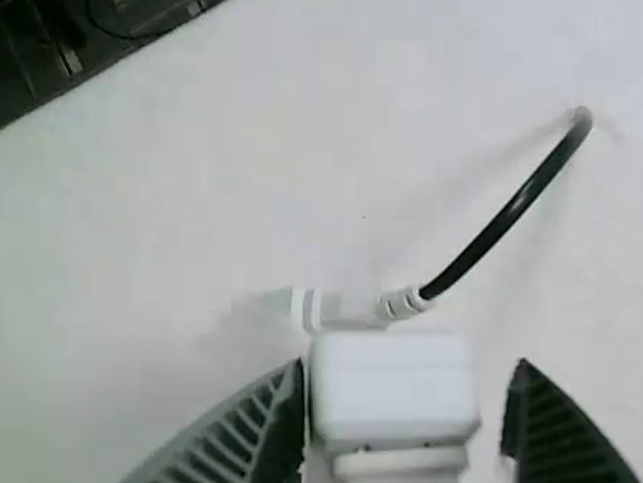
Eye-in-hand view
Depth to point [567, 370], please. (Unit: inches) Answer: It's roughly 8.0 inches from the lens.
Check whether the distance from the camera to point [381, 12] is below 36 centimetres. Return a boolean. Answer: True
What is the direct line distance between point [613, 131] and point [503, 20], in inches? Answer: My estimate is 2.4 inches.
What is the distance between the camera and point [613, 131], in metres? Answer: Maybe 0.226 metres.
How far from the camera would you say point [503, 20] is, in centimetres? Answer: It's roughly 25.0 centimetres from the lens.
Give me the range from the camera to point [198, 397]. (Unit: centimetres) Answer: Roughly 22.6 centimetres.
